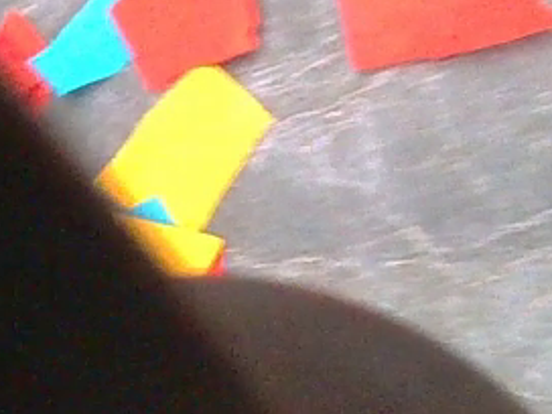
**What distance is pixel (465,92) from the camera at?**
Maybe 0.249 m.

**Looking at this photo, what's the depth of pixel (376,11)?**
Estimated at 0.268 m.

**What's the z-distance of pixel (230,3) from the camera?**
It's about 0.290 m away.

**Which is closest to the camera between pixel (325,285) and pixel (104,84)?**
That's pixel (325,285).

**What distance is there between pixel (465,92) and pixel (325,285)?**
About 0.073 m, straight-line.

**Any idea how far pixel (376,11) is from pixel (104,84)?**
It comes to 0.107 m.

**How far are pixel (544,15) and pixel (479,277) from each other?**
0.082 m or so.

